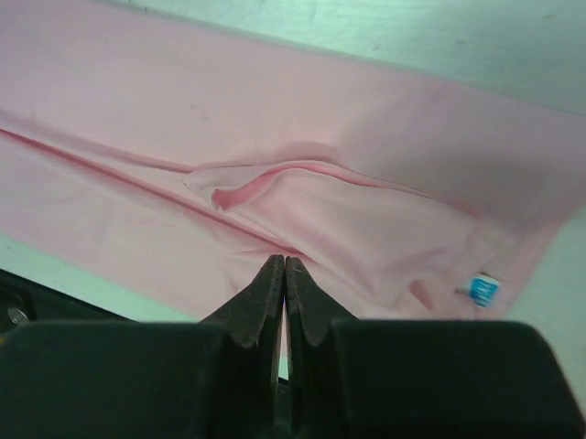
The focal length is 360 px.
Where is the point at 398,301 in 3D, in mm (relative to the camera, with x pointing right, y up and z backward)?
(71, -55, -237)

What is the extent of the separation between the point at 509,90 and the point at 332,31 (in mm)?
88

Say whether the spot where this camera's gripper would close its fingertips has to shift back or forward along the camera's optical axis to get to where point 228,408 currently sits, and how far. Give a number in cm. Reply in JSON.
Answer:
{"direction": "back", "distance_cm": 10.9}

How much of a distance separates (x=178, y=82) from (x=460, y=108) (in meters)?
0.16

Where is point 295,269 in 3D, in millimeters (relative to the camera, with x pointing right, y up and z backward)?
(1, -17, -123)

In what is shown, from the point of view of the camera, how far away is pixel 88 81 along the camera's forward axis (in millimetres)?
239

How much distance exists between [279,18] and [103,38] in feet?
0.38

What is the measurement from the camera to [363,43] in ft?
0.58

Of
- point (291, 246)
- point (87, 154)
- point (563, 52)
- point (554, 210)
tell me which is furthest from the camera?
point (87, 154)

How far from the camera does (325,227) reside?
0.23 metres

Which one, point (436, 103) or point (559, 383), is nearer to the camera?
point (559, 383)

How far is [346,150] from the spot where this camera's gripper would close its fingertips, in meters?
0.09

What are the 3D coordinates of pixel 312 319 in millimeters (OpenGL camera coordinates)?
(5, -23, -80)

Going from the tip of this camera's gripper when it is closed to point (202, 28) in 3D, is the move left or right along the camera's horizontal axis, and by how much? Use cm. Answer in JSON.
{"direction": "left", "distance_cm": 4.6}

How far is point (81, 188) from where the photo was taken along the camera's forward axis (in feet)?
0.94

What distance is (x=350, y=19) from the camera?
173mm

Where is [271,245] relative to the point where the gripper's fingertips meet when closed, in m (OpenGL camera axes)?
(-0.011, 0.000, -0.101)

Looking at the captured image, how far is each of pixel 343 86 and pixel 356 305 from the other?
0.14 metres

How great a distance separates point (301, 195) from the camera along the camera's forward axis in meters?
0.23

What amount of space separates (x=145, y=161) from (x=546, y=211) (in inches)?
9.73

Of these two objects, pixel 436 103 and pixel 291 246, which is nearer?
pixel 436 103

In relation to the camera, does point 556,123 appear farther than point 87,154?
No

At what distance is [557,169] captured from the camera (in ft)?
0.57

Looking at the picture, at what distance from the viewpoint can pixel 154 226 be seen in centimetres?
27.9

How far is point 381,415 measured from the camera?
0.03m

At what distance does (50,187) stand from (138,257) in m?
0.09

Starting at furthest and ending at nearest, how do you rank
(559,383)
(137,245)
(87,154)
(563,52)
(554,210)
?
(137,245) → (87,154) → (554,210) → (563,52) → (559,383)
